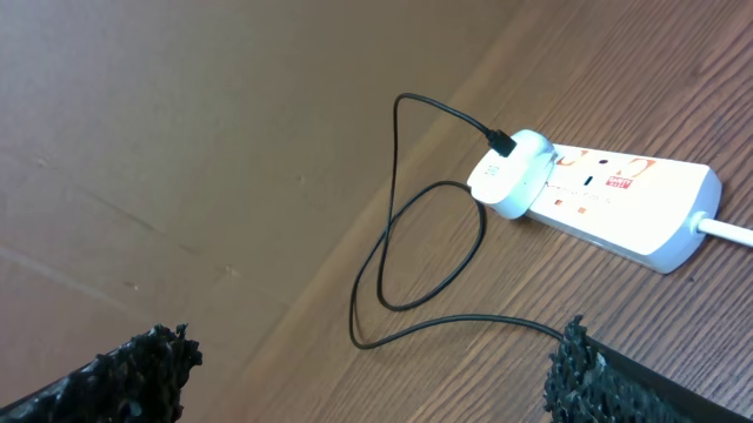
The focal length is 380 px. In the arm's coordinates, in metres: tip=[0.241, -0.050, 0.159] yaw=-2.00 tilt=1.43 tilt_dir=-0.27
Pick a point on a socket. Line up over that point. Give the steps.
Socket: at (612, 194)
Spot straight below the gripper: below the picture
Gap right in the picture ≈ 0.061 m
Gap up in the picture ≈ 0.150 m
Picture right, in the arm's axes = (cos(yaw), sin(yaw)) = (cos(-2.00), sin(-2.00)) = (-0.416, -0.909)
Picture up, in the arm's axes = (-sin(yaw), cos(yaw)) = (0.909, -0.416)
Move = gap right × picture right + gap up × picture up = 0.061 × (-0.416, -0.909) + 0.150 × (0.909, -0.416) = (0.111, -0.118) m
Target = tip + move = (0.241, -0.050) + (0.111, -0.118) = (0.352, -0.168) m
Distance to move = √(0.111² + (-0.118)²) = 0.162 m
Lined up to begin with (within 0.02 m)? 0.162 ≥ 0.02, so no
